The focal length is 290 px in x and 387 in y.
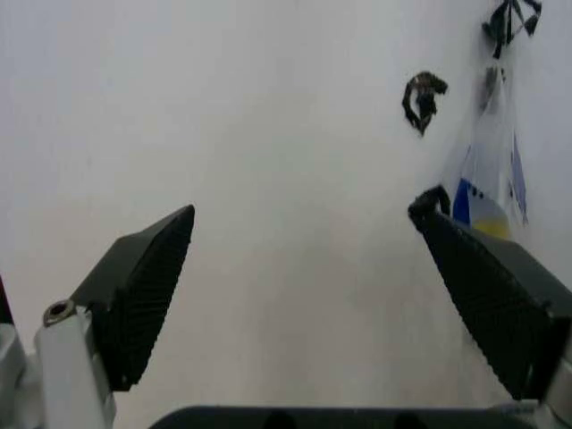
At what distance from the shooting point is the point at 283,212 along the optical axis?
45.9 centimetres

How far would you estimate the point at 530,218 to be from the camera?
469mm

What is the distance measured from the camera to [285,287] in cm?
48.6

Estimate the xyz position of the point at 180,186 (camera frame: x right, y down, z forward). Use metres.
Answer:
(-0.161, -0.034, 0.448)

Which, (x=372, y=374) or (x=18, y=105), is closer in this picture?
(x=18, y=105)

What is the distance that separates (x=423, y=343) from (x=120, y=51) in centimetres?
60.1

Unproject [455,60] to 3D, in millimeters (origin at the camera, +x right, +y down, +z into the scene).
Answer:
(249, -169, 417)

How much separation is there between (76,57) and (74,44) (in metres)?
0.013

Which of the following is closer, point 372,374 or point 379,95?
point 379,95

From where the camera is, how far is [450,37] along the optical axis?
41.0cm

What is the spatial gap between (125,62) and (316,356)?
46.4 cm

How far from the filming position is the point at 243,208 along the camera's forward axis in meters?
0.457

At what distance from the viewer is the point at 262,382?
20.62 inches

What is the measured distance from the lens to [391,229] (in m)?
0.468

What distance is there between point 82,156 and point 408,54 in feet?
1.632

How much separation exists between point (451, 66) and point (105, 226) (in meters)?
0.559

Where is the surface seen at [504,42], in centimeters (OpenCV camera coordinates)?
(30.1, -17.7, 39.3)

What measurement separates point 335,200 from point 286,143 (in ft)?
0.336

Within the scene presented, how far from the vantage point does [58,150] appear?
1.421 feet

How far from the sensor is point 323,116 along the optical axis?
430 mm
